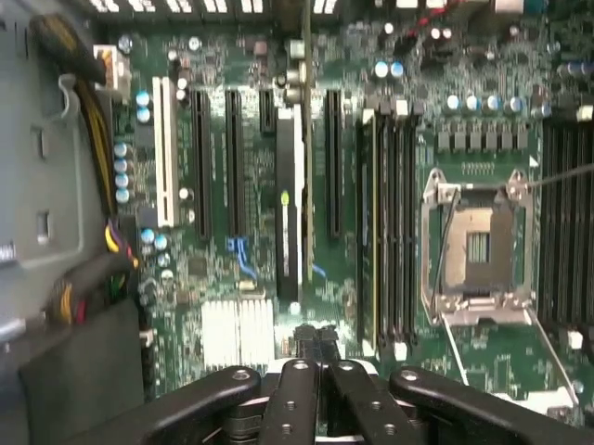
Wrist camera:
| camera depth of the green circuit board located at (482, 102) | 23 cm. |
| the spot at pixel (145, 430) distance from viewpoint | 8 cm. |
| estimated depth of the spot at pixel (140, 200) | 23 cm. |
